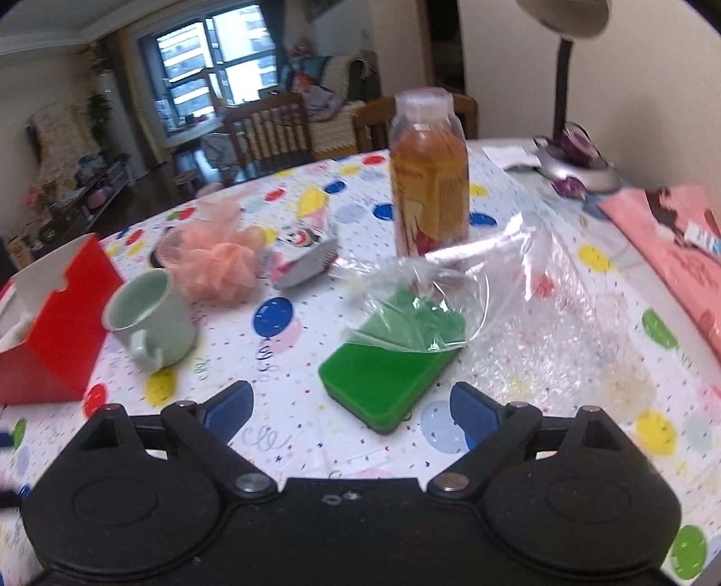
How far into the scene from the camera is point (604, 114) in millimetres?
460

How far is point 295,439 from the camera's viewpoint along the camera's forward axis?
231 millimetres

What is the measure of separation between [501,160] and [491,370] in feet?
1.43

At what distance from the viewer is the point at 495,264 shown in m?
0.22

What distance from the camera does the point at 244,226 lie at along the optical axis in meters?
0.47

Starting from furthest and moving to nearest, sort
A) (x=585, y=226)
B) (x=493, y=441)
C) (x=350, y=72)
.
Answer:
(x=350, y=72) > (x=585, y=226) > (x=493, y=441)

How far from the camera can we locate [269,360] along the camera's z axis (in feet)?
0.94

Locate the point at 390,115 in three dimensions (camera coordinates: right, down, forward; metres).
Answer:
(0.113, -0.600, 0.923)

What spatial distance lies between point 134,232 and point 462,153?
62.7cm

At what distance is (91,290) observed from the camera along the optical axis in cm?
33.9

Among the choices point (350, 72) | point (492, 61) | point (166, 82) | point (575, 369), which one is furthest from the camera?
point (166, 82)

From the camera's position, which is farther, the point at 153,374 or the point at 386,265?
the point at 153,374

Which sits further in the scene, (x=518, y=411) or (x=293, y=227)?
(x=293, y=227)

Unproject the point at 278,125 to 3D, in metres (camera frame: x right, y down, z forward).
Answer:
(-0.406, -0.981, 1.591)

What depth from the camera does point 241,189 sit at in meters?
0.58

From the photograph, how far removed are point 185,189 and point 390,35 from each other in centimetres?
230.0

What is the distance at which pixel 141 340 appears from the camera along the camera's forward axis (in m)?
0.24

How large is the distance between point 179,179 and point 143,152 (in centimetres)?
192.0

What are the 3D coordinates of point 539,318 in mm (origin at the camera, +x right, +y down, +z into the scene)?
(165, 10, 268)

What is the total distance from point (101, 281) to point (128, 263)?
12.7cm

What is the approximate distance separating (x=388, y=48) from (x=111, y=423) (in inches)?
84.23

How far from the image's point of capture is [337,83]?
1735 millimetres

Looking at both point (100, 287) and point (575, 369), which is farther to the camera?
point (100, 287)
